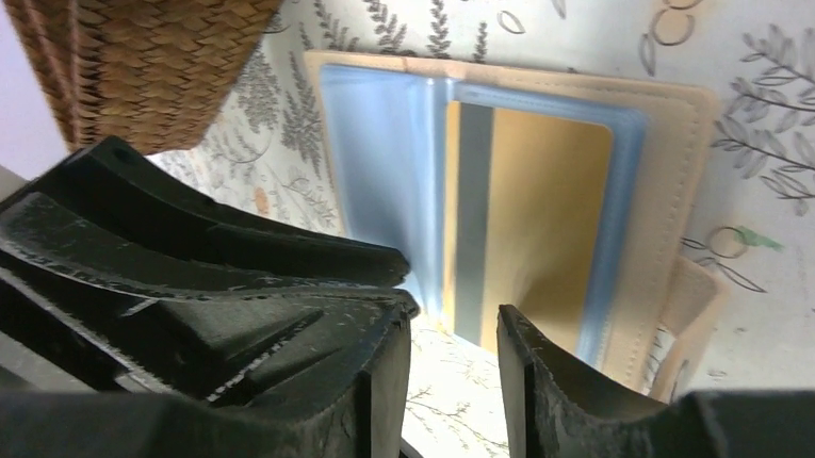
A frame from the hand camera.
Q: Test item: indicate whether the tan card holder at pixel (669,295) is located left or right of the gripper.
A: right
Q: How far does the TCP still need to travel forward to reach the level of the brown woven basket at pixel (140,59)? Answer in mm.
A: 124 millimetres
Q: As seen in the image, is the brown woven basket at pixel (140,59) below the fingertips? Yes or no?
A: no
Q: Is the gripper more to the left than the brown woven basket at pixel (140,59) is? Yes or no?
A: no
